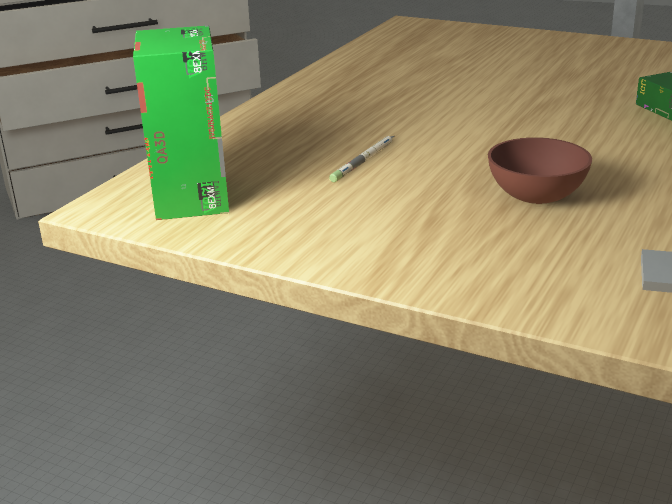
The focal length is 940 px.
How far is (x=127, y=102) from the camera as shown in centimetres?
224.6

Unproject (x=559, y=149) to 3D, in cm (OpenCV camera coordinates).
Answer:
(21.9, -10.1, 92.2)

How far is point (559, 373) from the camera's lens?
0.69 meters

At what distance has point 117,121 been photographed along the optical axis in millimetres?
2355

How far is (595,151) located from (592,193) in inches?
4.27

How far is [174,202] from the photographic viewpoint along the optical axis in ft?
2.88

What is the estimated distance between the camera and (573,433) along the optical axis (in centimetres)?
156.3

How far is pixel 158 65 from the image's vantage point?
32.18 inches

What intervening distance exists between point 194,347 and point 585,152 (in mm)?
1104

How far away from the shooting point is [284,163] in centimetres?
99.7

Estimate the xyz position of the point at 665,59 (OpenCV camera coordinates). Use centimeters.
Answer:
(44.6, -26.1, 127.1)

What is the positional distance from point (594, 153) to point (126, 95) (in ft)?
4.89

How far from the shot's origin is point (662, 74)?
3.636 ft

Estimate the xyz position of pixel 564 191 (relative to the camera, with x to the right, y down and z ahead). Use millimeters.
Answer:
(210, -56, 863)

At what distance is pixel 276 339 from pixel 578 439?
2.004 ft

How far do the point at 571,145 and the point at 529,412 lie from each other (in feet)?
2.65

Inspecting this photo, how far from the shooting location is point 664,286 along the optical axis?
2.420 feet

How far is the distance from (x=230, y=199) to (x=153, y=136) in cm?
11.0
